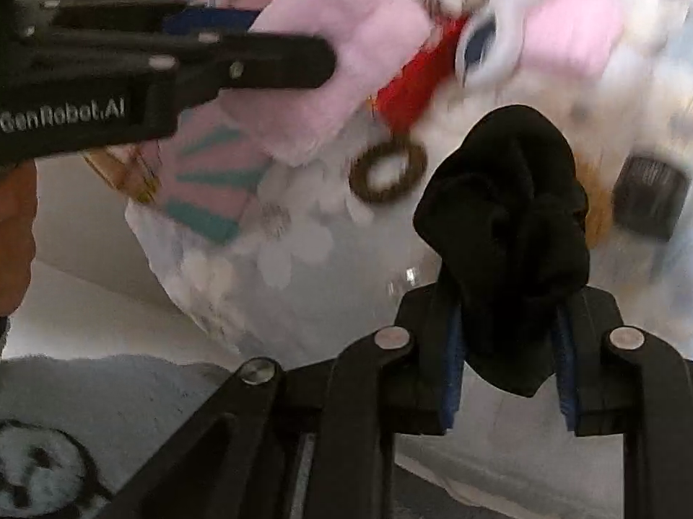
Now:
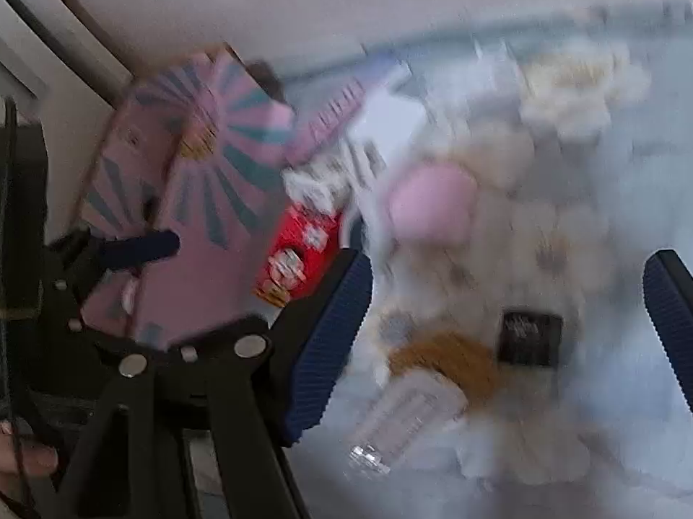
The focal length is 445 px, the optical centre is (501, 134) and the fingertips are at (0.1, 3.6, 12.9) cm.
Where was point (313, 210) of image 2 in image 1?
[437, 8]
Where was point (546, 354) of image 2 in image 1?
[666, 214]
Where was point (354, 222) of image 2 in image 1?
[479, 30]
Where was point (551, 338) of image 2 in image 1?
[676, 199]
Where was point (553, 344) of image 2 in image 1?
[676, 207]
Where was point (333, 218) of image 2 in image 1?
[456, 22]
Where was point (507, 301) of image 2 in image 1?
[633, 150]
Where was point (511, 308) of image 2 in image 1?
[639, 155]
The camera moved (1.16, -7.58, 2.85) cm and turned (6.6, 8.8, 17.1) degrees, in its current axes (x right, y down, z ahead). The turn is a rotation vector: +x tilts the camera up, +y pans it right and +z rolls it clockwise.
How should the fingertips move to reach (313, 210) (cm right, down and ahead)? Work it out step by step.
In image 1: (437, 8)
Lens distortion: too large to triangulate
Estimated depth ≈ 26.6 cm
Right of the camera ≈ -12.1 cm
Down from the camera ≈ 4.9 cm
Offset = (right, down, depth) - fingertips = (-12.1, 4.9, 26.6) - (0.1, 3.6, 12.9) = (-12.2, 1.3, 13.7) cm
Between the fingers? no
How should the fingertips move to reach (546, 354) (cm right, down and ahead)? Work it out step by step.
In image 1: (666, 214)
Lens distortion: too large to triangulate
Estimated depth ≈ 20.5 cm
Right of the camera ≈ 2.3 cm
Down from the camera ≈ 11.2 cm
Offset = (right, down, depth) - fingertips = (2.3, 11.2, 20.5) - (0.1, 3.6, 12.9) = (2.2, 7.6, 7.6) cm
Between the fingers? no
